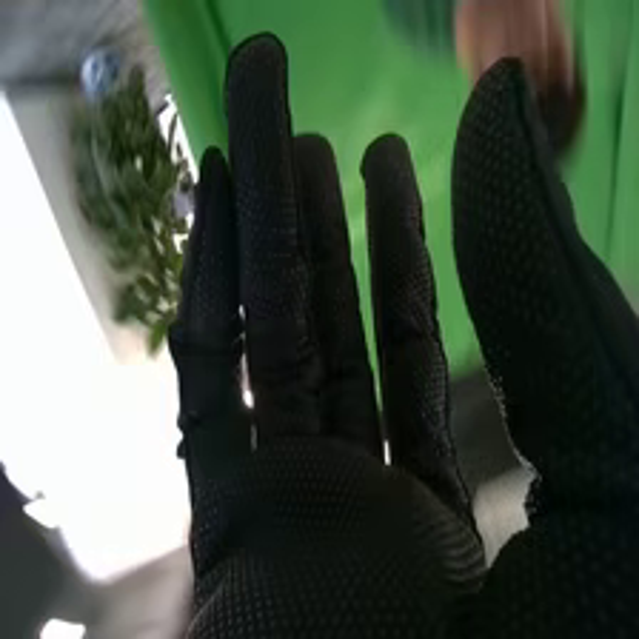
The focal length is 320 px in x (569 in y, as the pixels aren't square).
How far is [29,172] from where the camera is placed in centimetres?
246.3

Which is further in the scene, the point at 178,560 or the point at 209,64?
the point at 178,560

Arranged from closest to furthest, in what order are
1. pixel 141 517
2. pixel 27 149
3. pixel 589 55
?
pixel 589 55, pixel 27 149, pixel 141 517

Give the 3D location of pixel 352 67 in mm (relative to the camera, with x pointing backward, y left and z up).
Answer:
(-1249, -115, 548)

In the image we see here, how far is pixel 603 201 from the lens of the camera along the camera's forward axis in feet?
3.938

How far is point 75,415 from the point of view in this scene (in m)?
2.836

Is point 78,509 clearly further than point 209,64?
Yes

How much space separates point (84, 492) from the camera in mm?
2993

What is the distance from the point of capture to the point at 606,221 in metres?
1.216

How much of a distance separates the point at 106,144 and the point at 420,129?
2.480m

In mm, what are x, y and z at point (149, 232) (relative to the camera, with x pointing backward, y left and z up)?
(-2695, 1453, 402)

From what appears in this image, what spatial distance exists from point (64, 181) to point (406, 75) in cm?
274.5

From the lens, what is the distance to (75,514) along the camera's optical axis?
3036mm

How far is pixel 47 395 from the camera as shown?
2766 mm

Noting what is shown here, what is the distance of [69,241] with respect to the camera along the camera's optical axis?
262.4cm

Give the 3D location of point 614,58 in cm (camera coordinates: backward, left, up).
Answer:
(-107.5, -98.0, 48.9)

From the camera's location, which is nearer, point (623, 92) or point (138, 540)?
point (623, 92)

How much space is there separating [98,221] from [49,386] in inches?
36.68

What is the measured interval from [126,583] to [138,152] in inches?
99.50

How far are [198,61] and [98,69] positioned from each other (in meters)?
1.863

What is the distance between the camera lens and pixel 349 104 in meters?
1.282

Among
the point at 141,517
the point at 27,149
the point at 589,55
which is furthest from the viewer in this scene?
the point at 141,517

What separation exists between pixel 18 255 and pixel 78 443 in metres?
1.008
